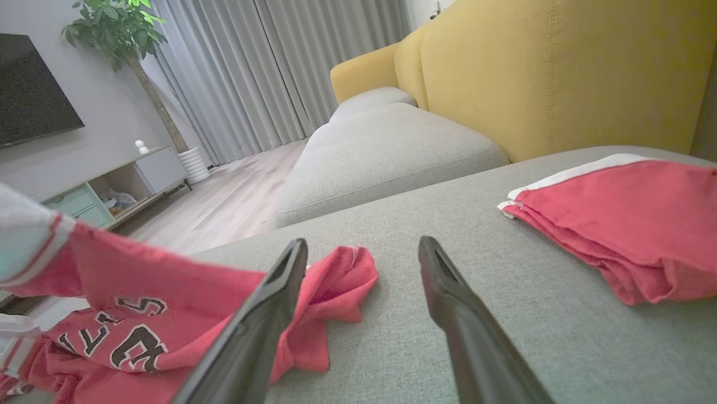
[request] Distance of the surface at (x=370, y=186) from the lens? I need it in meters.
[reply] approximately 0.596 m
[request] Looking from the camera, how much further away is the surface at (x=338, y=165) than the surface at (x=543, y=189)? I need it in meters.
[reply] approximately 0.449 m
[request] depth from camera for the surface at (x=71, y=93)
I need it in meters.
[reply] approximately 2.168 m
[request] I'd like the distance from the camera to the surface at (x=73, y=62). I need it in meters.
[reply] approximately 2.241 m
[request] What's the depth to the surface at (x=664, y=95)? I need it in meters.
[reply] approximately 0.439 m
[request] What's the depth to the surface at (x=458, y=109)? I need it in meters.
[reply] approximately 0.930 m
